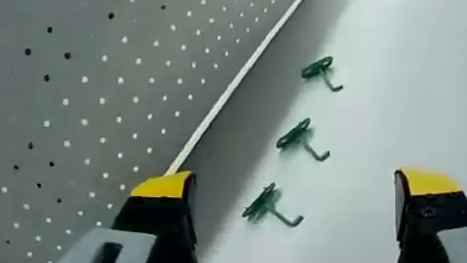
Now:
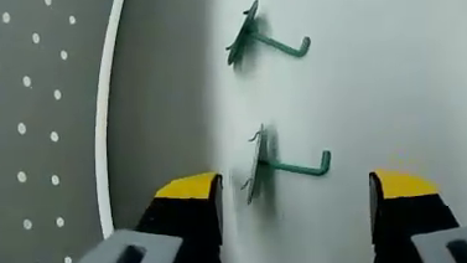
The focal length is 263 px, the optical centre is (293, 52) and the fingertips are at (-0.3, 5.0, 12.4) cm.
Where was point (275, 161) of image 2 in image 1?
[271, 206]
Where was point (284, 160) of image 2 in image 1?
[276, 208]
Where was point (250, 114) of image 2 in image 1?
[274, 179]
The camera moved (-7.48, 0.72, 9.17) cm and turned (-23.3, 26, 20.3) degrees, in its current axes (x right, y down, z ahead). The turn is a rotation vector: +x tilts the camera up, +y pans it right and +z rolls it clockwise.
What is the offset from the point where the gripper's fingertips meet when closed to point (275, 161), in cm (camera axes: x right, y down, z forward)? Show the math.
Same point in image 1: (271, 206)
Lens distortion: too large to triangulate
Depth by eye ≈ 14.0 cm
Right of the camera ≈ -1.0 cm
Down from the camera ≈ 6.2 cm
Offset = (right, down, depth) − fingertips = (-1.0, 6.2, 14.0) − (-0.3, 5.0, 12.4) = (-0.7, 1.2, 1.6) cm
Between the fingers? no
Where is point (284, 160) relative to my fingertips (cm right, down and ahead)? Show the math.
Same point in image 1: (276, 208)
Lens distortion: too large to triangulate
Depth by eye ≈ 14.1 cm
Right of the camera ≈ -0.5 cm
Down from the camera ≈ 6.2 cm
Offset = (right, down, depth) − fingertips = (-0.5, 6.2, 14.1) − (-0.3, 5.0, 12.4) = (-0.2, 1.2, 1.7) cm
Between the fingers? no
